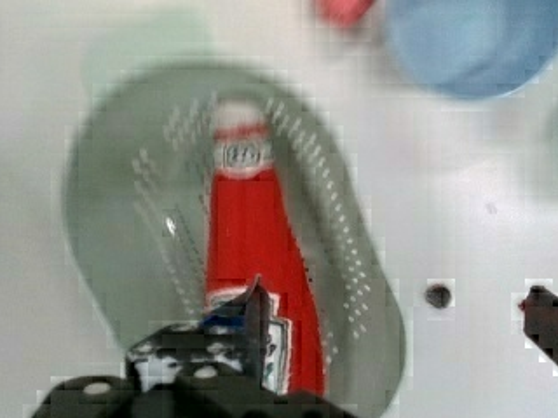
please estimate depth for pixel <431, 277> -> 39.4 centimetres.
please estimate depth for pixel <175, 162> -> 39.8 centimetres.
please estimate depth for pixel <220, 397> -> 9.5 centimetres.
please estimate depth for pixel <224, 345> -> 11.5 centimetres.
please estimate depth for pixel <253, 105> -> 38.6 centimetres.
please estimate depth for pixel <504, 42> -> 39.0 centimetres.
